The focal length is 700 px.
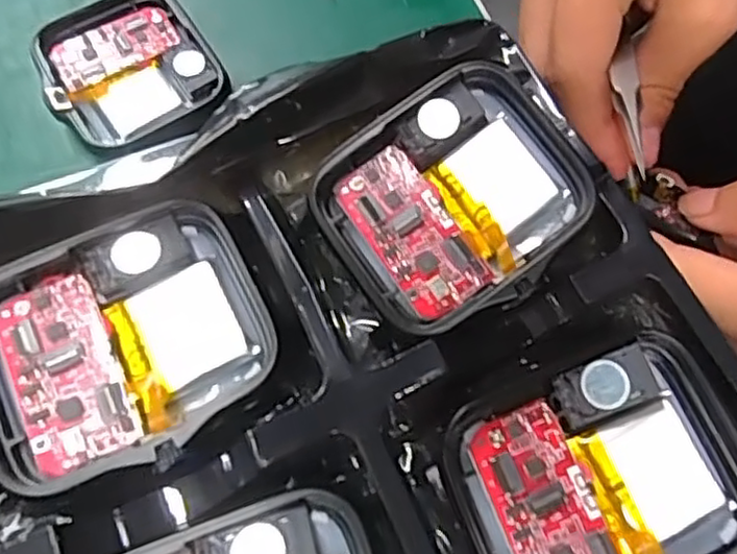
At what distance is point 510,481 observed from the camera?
106mm

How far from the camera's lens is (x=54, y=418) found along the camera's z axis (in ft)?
0.37

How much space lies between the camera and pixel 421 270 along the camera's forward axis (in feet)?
0.39

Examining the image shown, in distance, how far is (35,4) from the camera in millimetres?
195

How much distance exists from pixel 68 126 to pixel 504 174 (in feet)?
0.36

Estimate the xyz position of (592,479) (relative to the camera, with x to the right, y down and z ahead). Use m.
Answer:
(0.034, 0.030, 0.106)

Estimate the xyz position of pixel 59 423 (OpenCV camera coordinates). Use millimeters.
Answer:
(-45, 21, 114)

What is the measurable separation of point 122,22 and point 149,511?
126mm

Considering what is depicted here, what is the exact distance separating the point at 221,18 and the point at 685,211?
0.17 meters

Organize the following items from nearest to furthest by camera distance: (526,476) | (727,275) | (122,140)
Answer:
(526,476)
(122,140)
(727,275)

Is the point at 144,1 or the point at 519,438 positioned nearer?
the point at 519,438

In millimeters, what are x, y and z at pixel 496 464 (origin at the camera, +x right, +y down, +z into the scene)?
(20, 28, 107)

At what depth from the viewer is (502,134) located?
12.2 cm

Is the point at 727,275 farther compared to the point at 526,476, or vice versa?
the point at 727,275

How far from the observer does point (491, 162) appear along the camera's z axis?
4.78 inches

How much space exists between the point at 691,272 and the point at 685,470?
0.387 ft

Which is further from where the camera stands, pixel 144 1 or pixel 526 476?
pixel 144 1

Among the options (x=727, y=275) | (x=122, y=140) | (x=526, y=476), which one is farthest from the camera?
(x=727, y=275)

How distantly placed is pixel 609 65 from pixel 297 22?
0.10m

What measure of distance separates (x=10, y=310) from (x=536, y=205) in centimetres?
8.7

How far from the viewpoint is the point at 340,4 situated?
0.639 ft

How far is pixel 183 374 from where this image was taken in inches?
4.61

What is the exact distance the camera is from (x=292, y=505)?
0.349 ft
